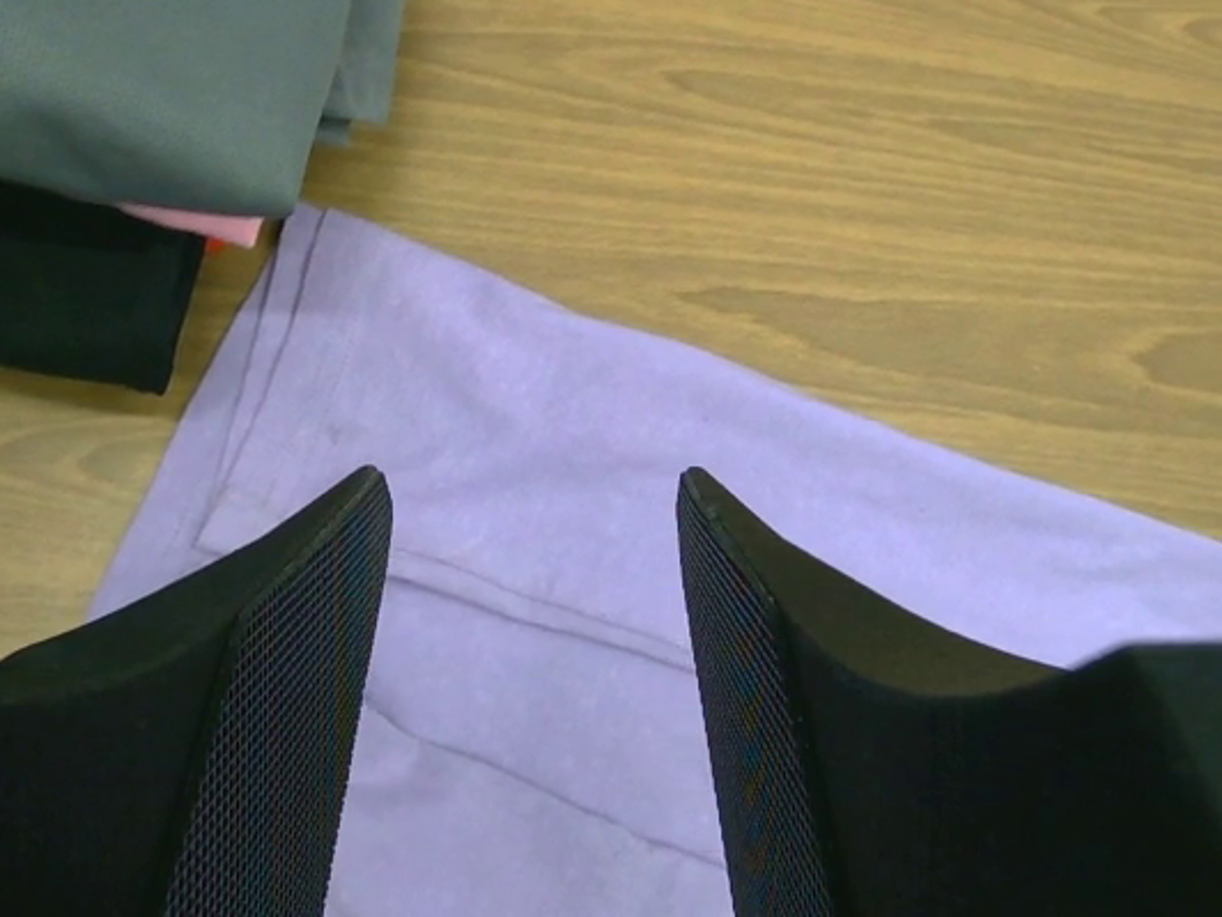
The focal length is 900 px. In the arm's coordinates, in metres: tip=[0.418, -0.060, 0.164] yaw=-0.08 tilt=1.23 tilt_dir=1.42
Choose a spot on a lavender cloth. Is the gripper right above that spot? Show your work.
Lavender cloth: at (531, 766)
Where the gripper would land: (462, 590)
Error right in the picture ≈ 0.022 m
Error up in the picture ≈ -0.051 m
Picture right, in the arm's axes = (cos(yaw), sin(yaw)) = (cos(-0.08), sin(-0.08)) = (0.997, -0.080)
Picture up, in the arm's axes = (-sin(yaw), cos(yaw)) = (0.080, 0.997)
Move = error right * picture right + error up * picture up = 0.022 * (0.997, -0.080) + (-0.051) * (0.080, 0.997) = (0.018, -0.053) m
Goal = tip + move = (0.418, -0.060) + (0.018, -0.053) = (0.436, -0.113) m
Distance to move = sqrt(0.018^2 + (-0.053)^2) = 0.056 m
Lined up (within 0.02 m)? 0.056 >= 0.02, so no
